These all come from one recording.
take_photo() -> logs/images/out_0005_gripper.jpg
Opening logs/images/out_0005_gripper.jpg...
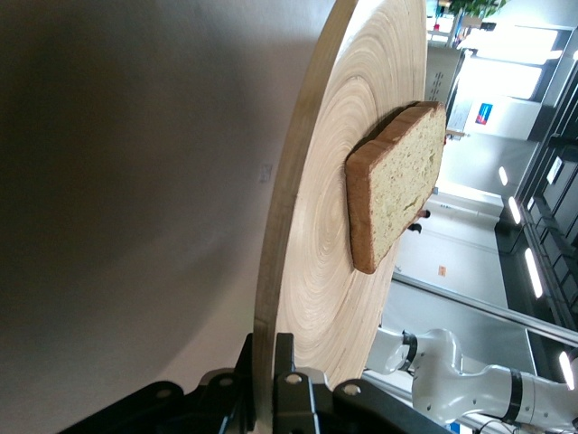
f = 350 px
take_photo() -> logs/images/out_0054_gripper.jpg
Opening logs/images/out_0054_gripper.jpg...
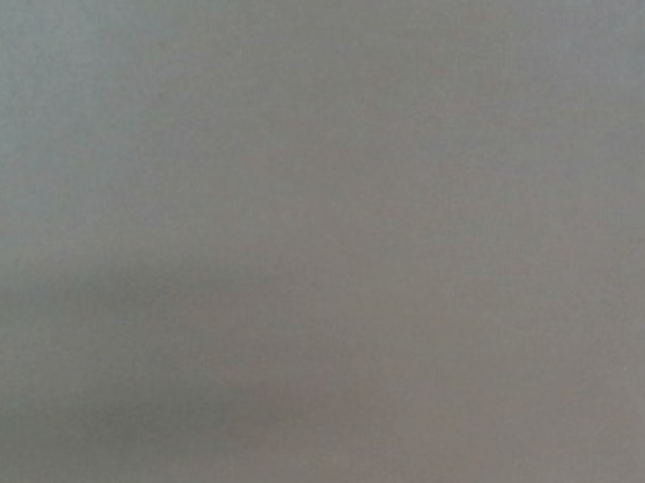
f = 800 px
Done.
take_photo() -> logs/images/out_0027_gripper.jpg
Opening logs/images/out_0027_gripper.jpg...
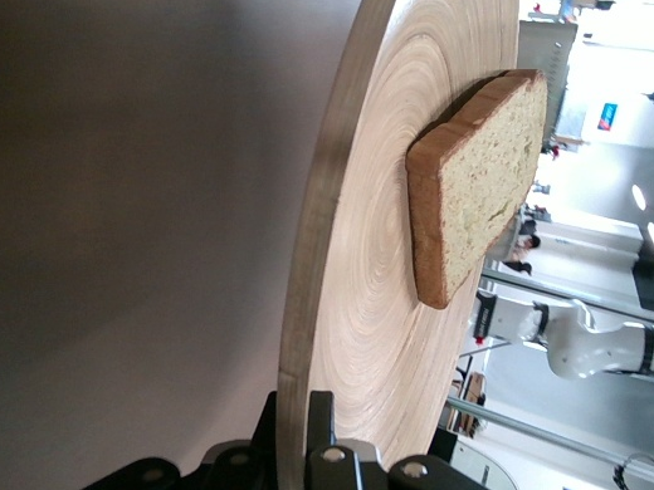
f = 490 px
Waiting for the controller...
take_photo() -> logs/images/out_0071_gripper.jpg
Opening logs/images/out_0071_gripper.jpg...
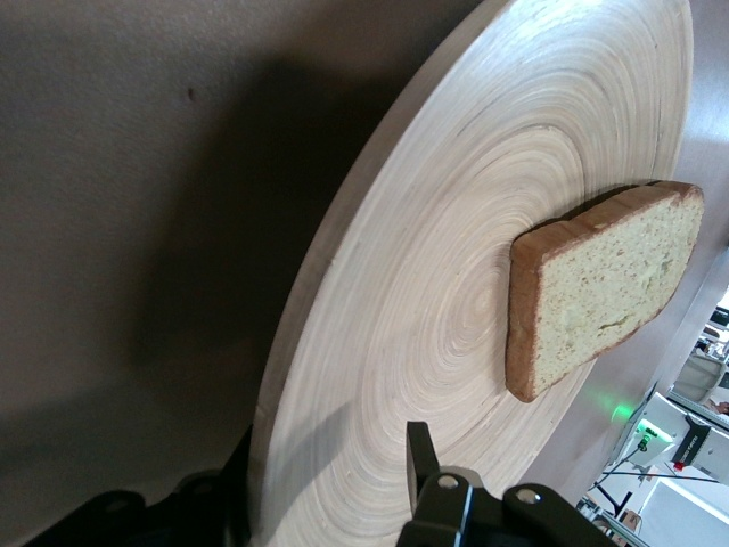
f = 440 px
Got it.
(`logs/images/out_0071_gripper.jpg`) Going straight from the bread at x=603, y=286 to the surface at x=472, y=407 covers one hundred two millimetres.
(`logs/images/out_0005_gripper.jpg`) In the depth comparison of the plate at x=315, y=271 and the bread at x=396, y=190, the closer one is the plate.
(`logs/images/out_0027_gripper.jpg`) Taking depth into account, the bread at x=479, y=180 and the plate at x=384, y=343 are ninety-four millimetres apart.
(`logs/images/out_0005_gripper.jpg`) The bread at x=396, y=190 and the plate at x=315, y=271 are ninety-one millimetres apart.
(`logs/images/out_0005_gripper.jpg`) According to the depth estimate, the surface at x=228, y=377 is one hundred twenty millimetres from the camera.
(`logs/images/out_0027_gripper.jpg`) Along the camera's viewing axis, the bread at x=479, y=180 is two hundred forty-two millimetres out.
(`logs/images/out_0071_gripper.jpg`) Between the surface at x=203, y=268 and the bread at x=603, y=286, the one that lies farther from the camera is the bread at x=603, y=286.
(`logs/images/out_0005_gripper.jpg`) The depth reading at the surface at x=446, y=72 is five hundred eighty-five millimetres.
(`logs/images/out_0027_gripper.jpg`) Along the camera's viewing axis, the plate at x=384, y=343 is two hundred thirty-eight millimetres out.
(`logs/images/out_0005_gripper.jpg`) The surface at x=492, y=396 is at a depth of seven hundred seventy-eight millimetres.
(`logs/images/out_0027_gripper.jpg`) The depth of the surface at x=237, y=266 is three hundred thirty-one millimetres.
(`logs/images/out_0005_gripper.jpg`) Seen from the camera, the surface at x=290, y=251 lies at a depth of one hundred seventy-four millimetres.
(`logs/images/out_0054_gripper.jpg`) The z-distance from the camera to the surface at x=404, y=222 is five hundred forty-three millimetres.
